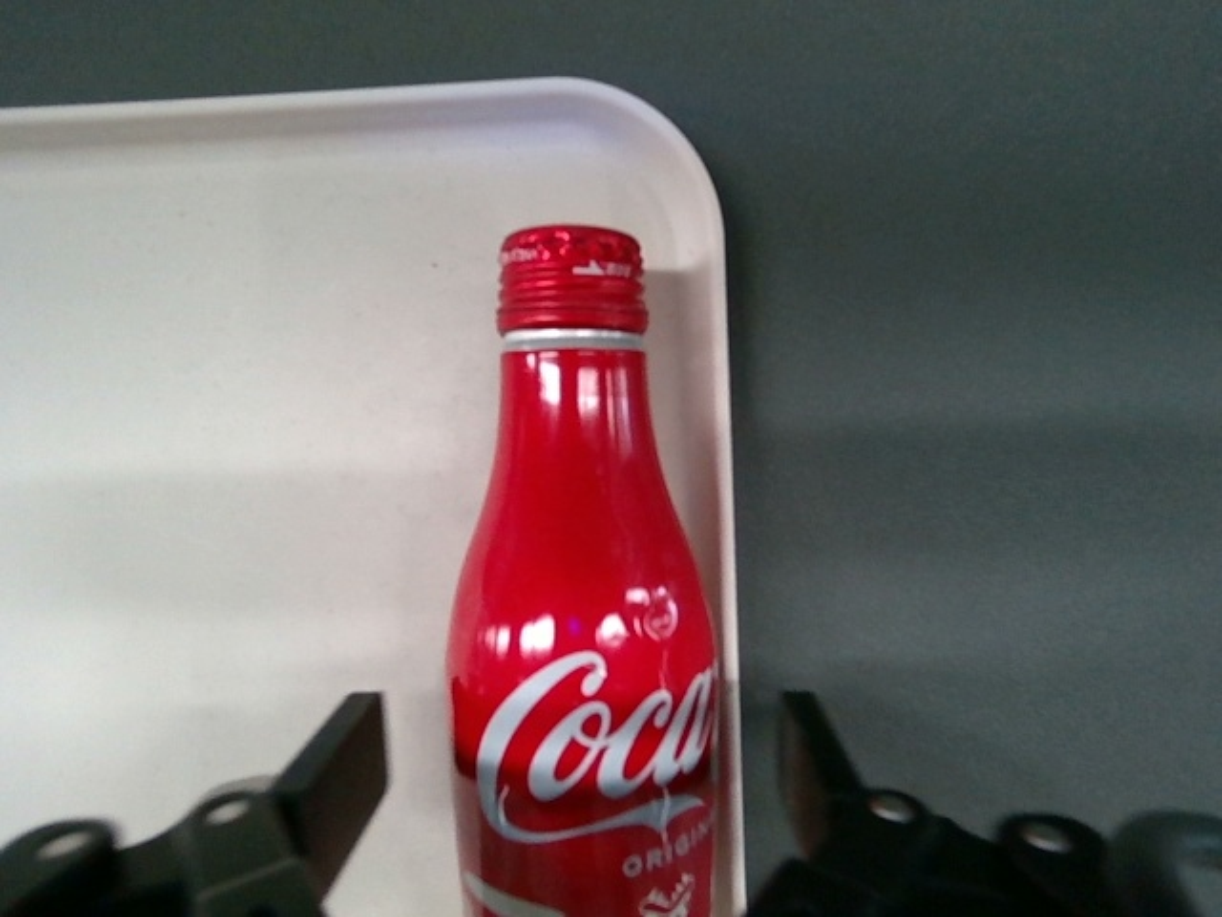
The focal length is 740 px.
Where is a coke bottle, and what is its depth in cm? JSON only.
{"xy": [583, 574], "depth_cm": 12.8}
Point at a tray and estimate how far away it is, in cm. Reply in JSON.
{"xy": [249, 383], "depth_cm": 17.3}
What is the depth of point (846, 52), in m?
0.17
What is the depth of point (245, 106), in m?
0.17
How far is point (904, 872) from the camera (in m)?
0.08
